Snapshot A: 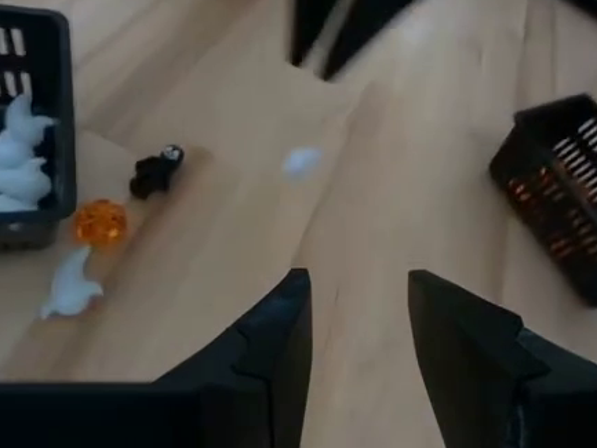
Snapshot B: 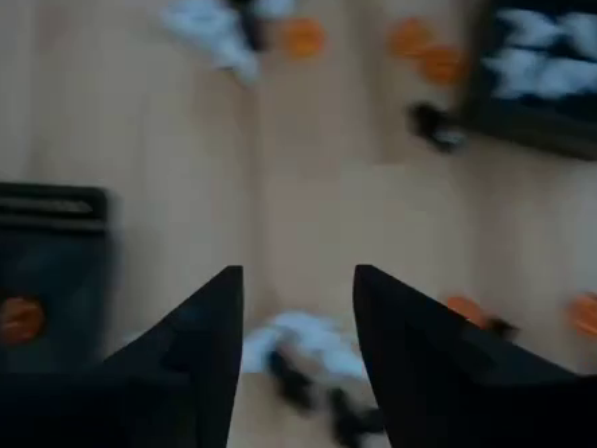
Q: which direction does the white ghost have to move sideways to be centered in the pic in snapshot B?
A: Left
